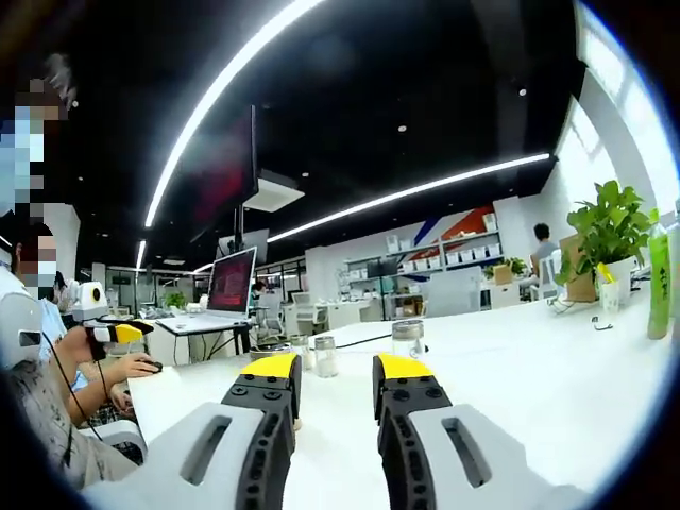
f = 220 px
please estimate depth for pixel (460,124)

roughly 2310 mm

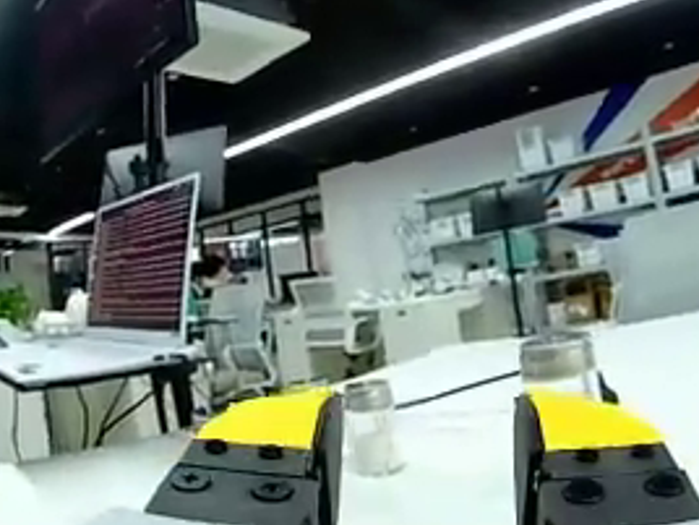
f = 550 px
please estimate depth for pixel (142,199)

roughly 865 mm

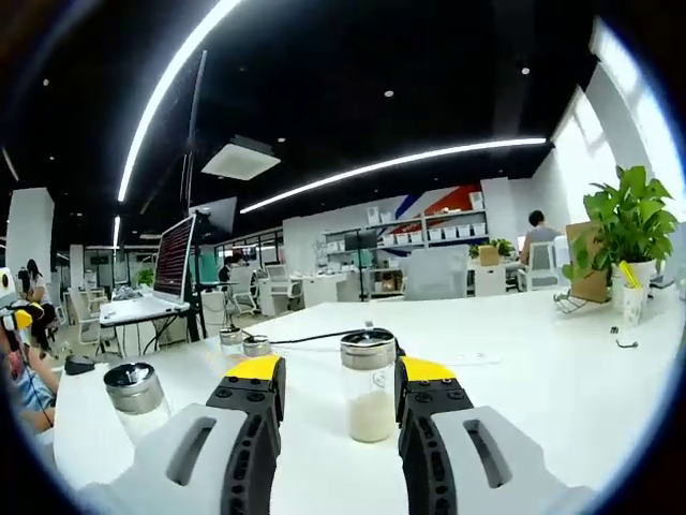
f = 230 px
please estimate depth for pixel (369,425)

roughly 182 mm

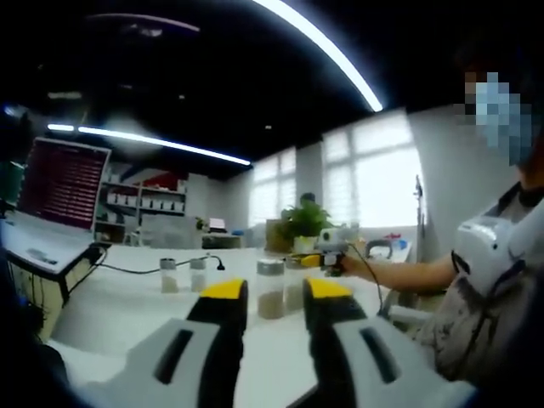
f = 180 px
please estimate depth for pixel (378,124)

roughly 2325 mm

